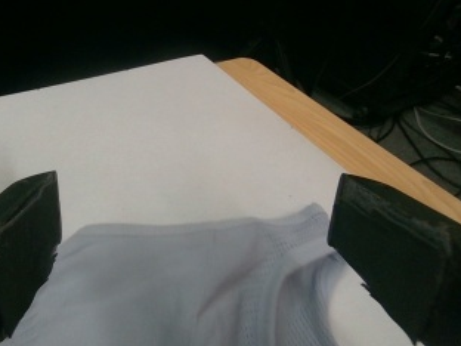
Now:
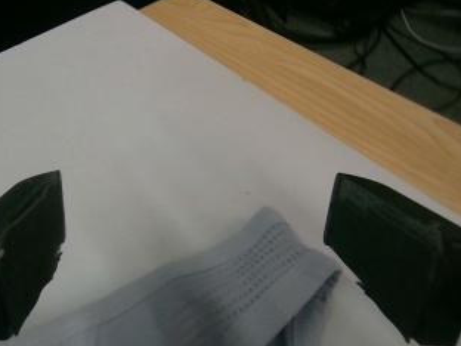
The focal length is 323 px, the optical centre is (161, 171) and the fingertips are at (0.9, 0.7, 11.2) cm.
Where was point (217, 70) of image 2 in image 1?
[273, 117]
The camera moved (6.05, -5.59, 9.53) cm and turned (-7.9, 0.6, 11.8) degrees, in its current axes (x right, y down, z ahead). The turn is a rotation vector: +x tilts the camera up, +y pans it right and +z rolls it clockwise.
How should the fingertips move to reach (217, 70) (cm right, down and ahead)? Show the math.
In image 1: (273, 117)
Lens distortion: small
With the camera's turn undone = (273, 117) rotated by (7.9, -0.6, -11.8) degrees = (255, 48)
Disparity in x = 255 - 217 = 38 px
Pixels from centre = 255 - 161 = 94 px
Depth = (focal length * move right - pixels from centre * move ahead) / disparity = (323 * 6.05 - 94 * 9.53) / 38 = (1954.15 - 895.82) / 38 = 1058.33 / 38 = 27.9 cm
Right of the camera = (x - centre x) * depth / focal length = (217 - 161) * 27.9 / 323 = 4.8 cm
Down from the camera = (y - centre y) * depth / focal length = (70 - 171) * 27.9 / 323 = -8.7 cm
From the fingertips = (right, down, depth) - fingertips = (4.8, -8.7, 27.9) - (0.9, 0.7, 11.2) = (3.9, -9.4, 16.7) cm
Is that point where the fingertips would close? no
